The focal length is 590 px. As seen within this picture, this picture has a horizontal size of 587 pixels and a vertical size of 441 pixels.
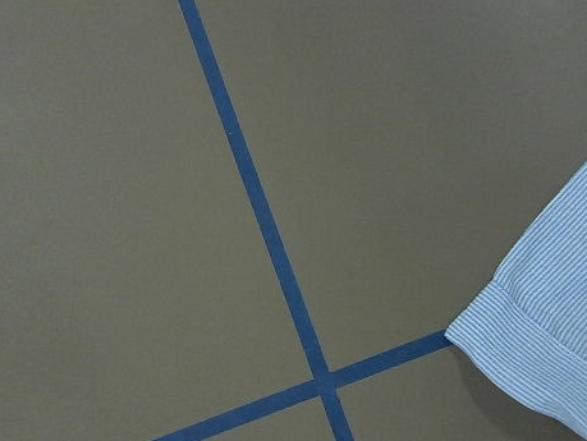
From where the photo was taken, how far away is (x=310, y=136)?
37.4 cm

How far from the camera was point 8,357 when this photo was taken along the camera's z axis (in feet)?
1.210

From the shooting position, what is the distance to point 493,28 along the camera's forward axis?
374mm

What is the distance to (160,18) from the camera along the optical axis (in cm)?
39.8

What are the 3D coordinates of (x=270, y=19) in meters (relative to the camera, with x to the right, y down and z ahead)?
(-0.015, -0.131, 0.390)

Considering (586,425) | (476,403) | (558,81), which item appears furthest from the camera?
(558,81)

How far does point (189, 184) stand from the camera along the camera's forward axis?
1.234 feet

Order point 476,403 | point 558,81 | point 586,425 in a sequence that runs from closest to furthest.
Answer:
point 586,425
point 476,403
point 558,81

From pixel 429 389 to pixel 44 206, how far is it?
0.262 m

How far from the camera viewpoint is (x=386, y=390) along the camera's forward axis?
34.3cm

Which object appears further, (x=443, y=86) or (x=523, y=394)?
(x=443, y=86)

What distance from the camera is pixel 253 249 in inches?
14.37

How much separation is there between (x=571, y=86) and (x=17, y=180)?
354mm

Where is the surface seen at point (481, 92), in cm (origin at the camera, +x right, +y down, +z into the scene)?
(11.8, -8.0, 36.8)

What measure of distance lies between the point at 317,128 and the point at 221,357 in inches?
5.99

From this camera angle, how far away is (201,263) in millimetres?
367

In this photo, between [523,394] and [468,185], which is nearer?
[523,394]

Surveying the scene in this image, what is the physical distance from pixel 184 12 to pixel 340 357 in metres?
0.244

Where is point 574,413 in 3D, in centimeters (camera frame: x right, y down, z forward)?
(15.0, 10.3, 31.0)

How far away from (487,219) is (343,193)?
8.9 centimetres

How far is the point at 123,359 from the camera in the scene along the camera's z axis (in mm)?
362

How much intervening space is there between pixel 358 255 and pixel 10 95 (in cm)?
25.0

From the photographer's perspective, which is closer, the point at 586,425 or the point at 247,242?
the point at 586,425
